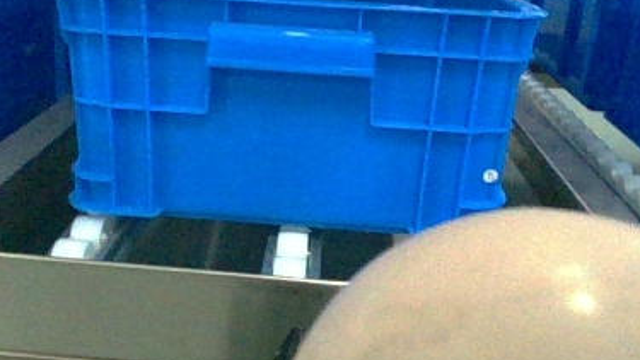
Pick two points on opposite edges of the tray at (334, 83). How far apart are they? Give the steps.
Real span ≈ 28.9 cm
Endpoints: (72, 69), (516, 93)
Span in the image = √((516 - 72)² + (93 - 69)²) = 445 px
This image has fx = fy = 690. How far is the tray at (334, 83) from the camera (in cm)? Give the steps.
Distance from the camera = focal length · real span / span in the image = 690 · 28.9 / 445 = 44.8 cm
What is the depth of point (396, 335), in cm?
8.2
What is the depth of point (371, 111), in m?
0.45
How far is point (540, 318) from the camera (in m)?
0.08
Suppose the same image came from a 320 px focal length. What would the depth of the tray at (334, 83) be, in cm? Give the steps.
Distance from the camera = focal length · real span / span in the image = 320 · 28.9 / 445 = 20.8 cm
